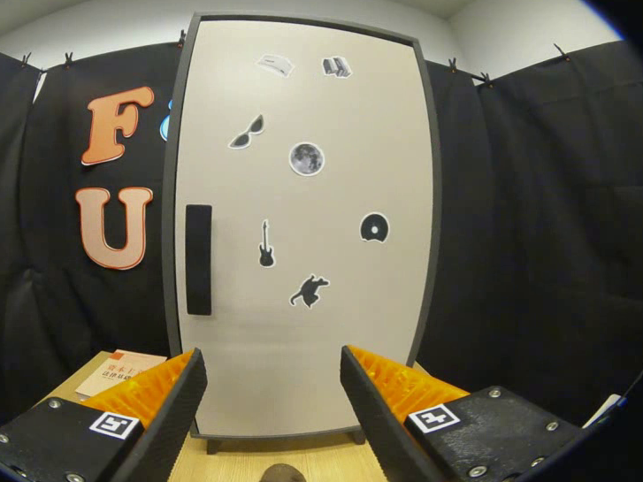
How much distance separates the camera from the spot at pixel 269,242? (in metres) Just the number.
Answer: 0.337
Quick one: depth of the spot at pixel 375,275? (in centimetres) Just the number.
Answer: 37.7
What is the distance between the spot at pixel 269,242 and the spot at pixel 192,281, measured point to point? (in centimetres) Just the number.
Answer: 10.5
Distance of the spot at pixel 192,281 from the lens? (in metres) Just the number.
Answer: 0.307
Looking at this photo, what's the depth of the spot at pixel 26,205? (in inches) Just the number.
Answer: 24.9
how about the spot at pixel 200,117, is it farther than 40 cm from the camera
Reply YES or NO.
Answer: NO
